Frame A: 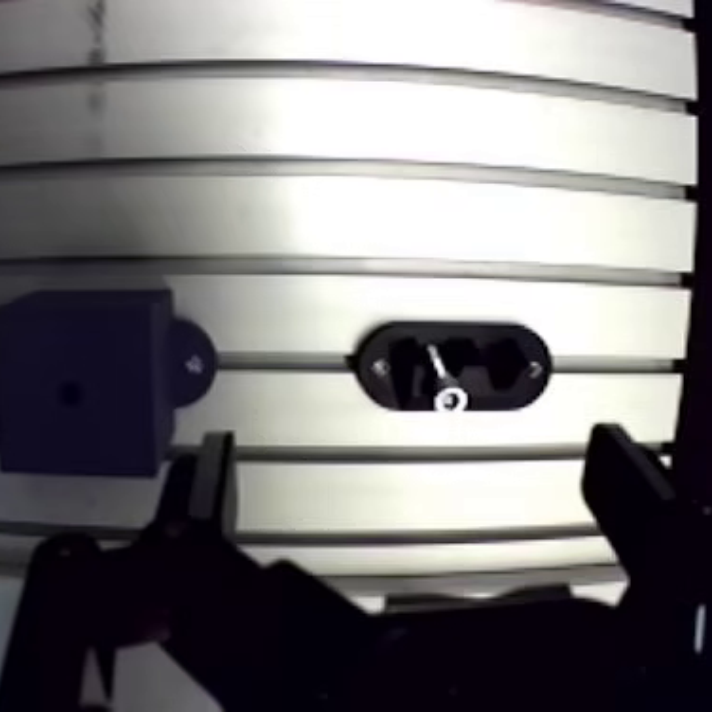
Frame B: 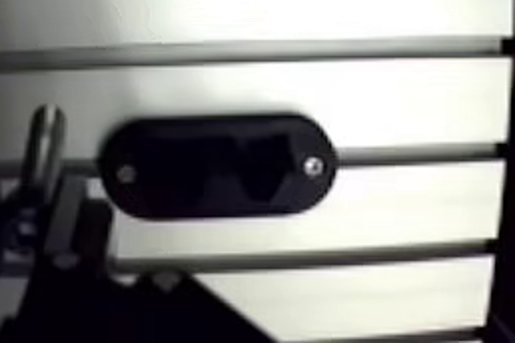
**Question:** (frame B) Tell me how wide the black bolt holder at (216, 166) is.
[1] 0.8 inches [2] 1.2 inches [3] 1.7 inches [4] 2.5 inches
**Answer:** [3]

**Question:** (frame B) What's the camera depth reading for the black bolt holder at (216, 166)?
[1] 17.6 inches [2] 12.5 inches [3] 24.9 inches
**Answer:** [2]

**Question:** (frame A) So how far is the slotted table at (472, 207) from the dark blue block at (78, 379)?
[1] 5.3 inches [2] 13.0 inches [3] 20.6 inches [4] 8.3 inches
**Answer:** [4]

